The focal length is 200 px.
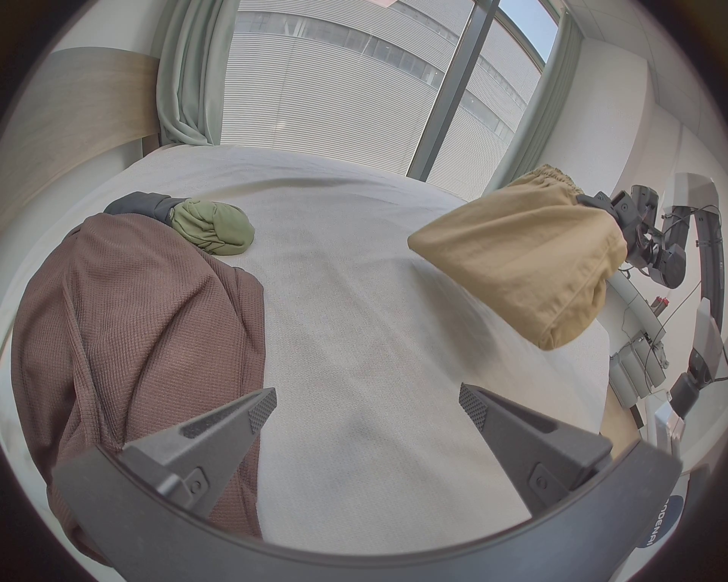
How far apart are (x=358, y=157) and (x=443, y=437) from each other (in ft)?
4.665

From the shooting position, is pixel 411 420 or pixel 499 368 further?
pixel 499 368

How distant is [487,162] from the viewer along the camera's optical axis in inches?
51.20

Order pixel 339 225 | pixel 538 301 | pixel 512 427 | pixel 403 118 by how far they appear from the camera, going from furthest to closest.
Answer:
pixel 403 118, pixel 339 225, pixel 538 301, pixel 512 427

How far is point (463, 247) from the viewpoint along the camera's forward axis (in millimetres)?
219

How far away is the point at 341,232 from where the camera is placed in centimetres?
34.0

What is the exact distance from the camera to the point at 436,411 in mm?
162

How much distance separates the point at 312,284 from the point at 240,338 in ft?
0.355

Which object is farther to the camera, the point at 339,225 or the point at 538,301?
the point at 339,225

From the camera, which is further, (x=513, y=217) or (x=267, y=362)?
(x=513, y=217)

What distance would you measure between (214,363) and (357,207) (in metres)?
0.423

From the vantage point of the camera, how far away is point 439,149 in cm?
115.9

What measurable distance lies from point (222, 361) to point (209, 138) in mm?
1187

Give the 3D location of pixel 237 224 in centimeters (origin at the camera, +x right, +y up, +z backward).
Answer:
(-16.9, 8.9, -22.7)

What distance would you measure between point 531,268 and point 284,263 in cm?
27.8

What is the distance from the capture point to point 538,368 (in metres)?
0.242

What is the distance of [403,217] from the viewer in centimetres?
49.4

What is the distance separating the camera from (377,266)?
0.301m

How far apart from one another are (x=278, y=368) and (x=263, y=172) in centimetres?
56.1

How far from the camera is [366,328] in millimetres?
213

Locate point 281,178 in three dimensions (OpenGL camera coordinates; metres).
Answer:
(-0.217, 0.297, -0.449)

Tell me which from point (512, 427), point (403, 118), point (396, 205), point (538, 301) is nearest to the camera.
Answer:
point (512, 427)

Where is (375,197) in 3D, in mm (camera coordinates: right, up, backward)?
(33, 281, -553)
